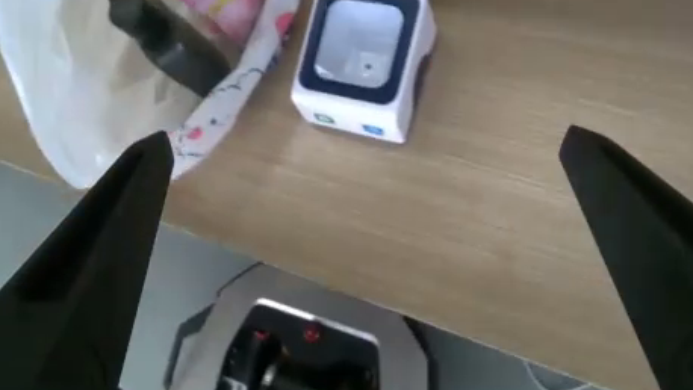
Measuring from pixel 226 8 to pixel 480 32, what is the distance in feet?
0.73

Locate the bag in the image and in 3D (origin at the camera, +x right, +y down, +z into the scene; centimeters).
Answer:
[41, 53], at (-24.4, -11.3, 38.1)

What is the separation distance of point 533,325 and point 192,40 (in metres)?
0.36

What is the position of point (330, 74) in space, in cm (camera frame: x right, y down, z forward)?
(-1.3, -9.6, 39.1)

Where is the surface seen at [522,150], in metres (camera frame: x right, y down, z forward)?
(0.144, -0.037, 0.411)

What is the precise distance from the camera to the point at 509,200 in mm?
407

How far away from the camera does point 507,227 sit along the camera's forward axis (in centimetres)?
40.4

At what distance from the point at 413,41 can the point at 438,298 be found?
0.21 metres

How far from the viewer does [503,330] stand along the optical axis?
0.39 metres

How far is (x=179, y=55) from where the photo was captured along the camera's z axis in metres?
0.41

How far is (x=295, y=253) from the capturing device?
17.17 inches

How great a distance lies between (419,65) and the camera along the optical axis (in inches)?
17.27

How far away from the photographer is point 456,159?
1.381 ft

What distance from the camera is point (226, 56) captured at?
465mm

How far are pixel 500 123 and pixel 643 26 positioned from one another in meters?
0.14

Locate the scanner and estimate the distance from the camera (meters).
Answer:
(362,61), 0.391 meters
